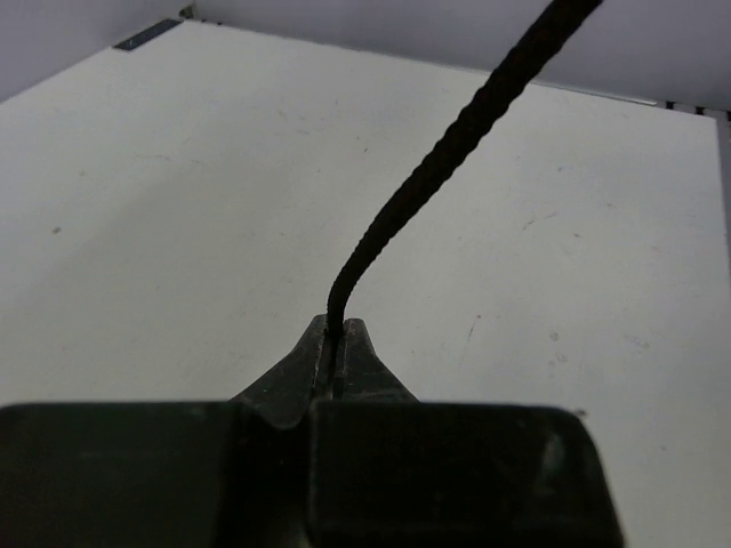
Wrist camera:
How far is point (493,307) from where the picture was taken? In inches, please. 11.8 inches
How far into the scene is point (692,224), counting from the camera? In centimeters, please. 34.9 centimeters
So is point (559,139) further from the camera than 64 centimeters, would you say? No
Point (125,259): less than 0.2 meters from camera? No
